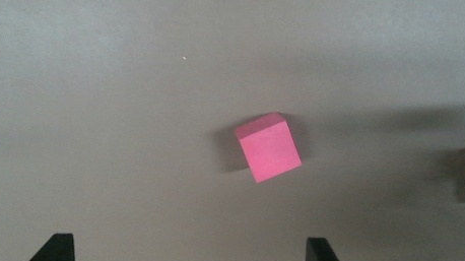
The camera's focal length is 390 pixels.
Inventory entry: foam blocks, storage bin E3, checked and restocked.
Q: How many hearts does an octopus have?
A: An octopus has three hearts.
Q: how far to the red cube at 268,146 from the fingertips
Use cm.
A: 31.3 centimetres.
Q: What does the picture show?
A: A pink block sits on a plain grey surface, with dark gripper tips at the bottom edge and shadows around it.
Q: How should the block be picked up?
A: Line the gripper up with two opposite sides of the block and close it gently.
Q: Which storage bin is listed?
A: The listed storage bin is E3.
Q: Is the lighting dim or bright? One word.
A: Dim
